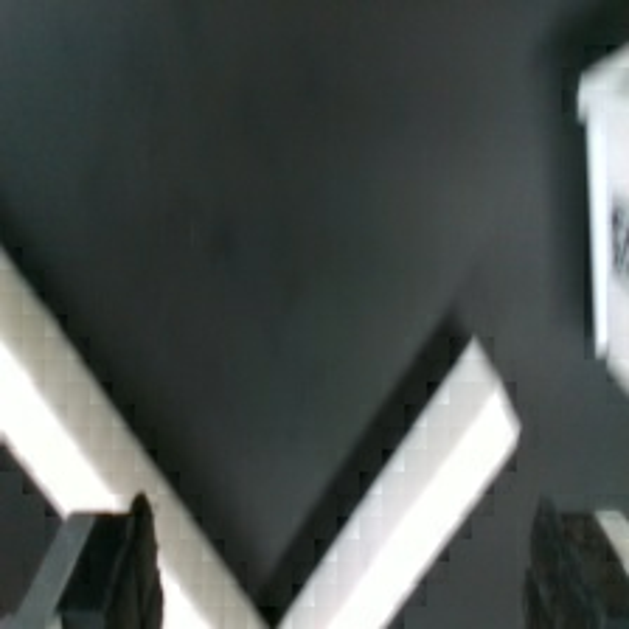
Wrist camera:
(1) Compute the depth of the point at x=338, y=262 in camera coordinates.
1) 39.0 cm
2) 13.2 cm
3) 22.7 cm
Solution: 3)
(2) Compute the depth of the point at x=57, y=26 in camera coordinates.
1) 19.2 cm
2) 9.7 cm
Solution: 1)
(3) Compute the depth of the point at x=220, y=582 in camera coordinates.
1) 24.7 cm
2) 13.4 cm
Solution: 1)
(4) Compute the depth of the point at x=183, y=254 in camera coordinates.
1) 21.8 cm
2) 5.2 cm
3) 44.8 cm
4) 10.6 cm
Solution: 1)
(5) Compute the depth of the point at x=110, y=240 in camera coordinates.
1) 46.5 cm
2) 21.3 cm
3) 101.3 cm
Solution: 2)
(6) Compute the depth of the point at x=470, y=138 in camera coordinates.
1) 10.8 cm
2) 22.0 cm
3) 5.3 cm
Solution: 2)
